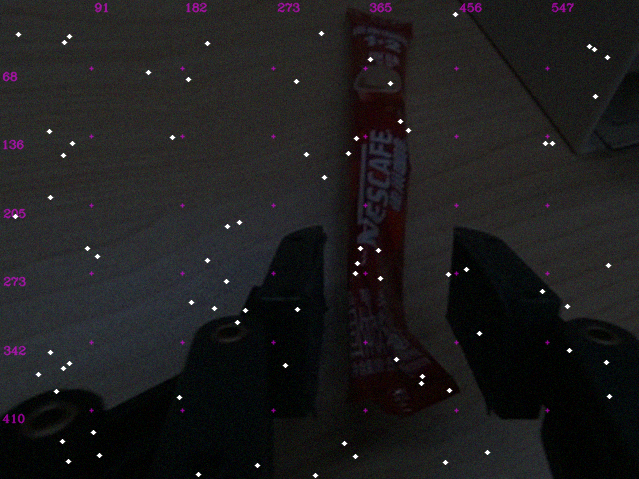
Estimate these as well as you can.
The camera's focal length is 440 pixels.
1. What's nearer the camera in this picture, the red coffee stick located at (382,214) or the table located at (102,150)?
the red coffee stick
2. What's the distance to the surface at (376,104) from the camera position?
12.9 cm
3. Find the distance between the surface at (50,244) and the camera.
11.5 cm
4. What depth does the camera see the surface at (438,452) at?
10.3 cm
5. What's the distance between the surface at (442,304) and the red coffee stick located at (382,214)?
3.3 cm
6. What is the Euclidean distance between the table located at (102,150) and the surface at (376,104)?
8.2 cm
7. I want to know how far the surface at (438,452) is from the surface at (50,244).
11.1 cm
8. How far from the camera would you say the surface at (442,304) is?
12.1 cm
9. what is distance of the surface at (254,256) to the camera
12.1 cm
